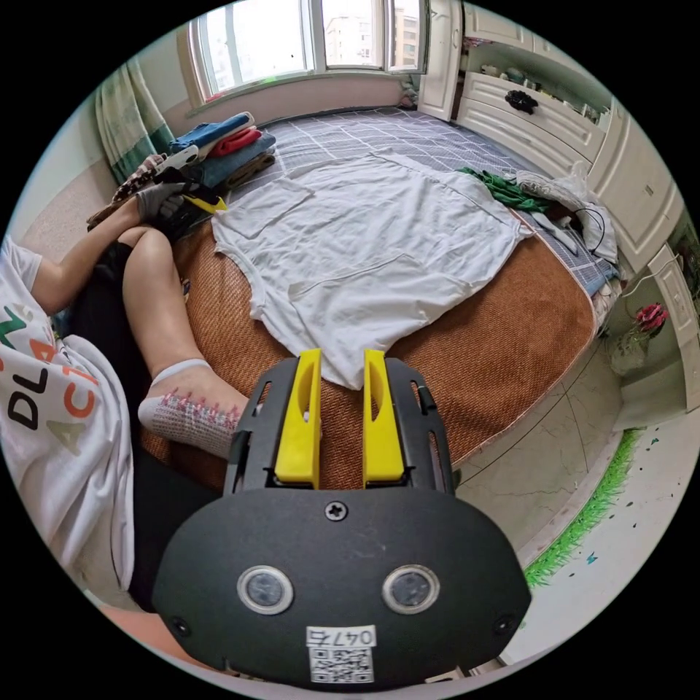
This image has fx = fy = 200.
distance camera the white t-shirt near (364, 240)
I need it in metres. 0.439 m.
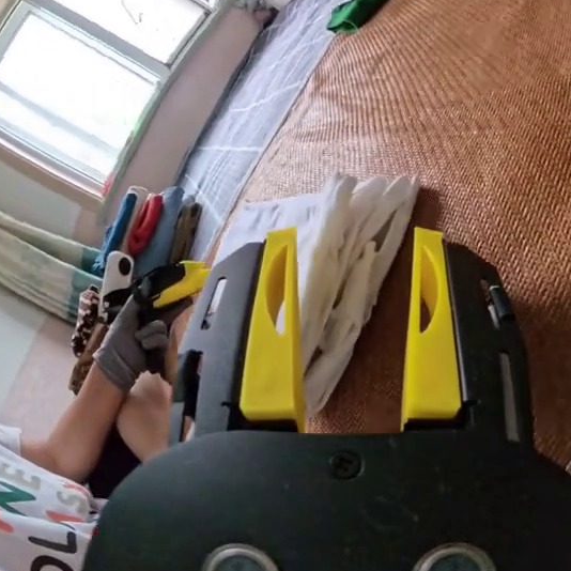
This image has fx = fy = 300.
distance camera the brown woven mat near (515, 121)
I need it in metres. 0.181 m.
